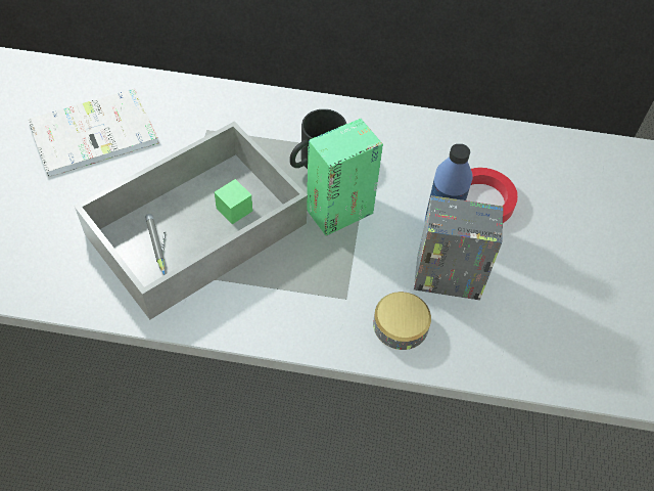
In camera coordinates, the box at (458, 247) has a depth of 4 ft.
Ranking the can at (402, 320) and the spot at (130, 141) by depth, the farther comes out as the spot at (130, 141).
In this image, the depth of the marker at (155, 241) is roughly 4 ft.
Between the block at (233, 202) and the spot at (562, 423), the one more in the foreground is the block at (233, 202).
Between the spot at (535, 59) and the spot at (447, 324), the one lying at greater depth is the spot at (535, 59).
